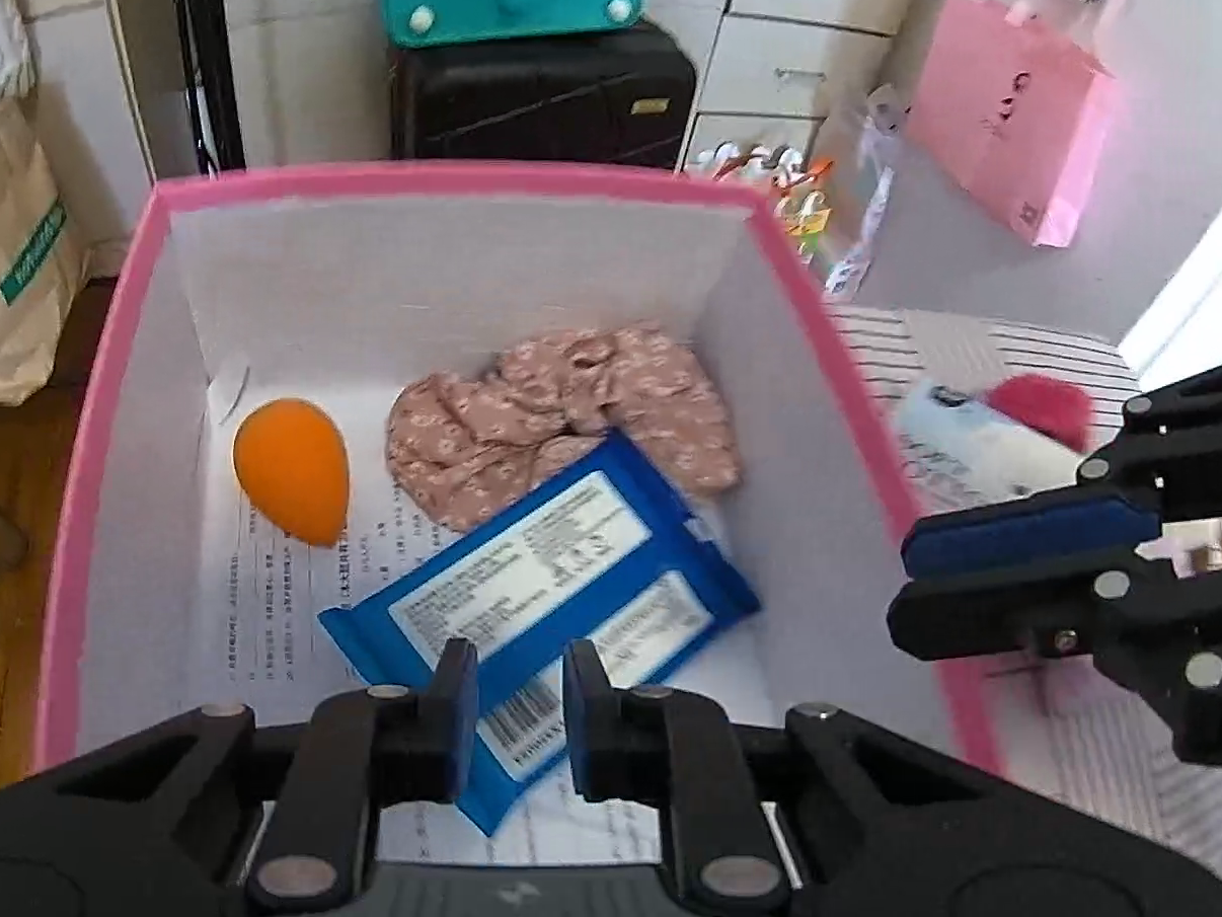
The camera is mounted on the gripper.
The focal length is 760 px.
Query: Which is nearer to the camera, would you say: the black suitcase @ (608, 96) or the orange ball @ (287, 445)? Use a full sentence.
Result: From the camera's viewpoint, the closer of the black suitcase @ (608, 96) and the orange ball @ (287, 445) is the orange ball.
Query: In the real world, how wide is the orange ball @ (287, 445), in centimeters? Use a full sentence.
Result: The estimated width of the orange ball @ (287, 445) is 3.9 centimeters.
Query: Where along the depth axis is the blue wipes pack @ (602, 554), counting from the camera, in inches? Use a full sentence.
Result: The camera is separated from the blue wipes pack @ (602, 554) by 10.0 inches.
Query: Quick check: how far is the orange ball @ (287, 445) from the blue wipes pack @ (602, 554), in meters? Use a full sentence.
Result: The orange ball @ (287, 445) and the blue wipes pack @ (602, 554) sit about 0.112 meters from each other.
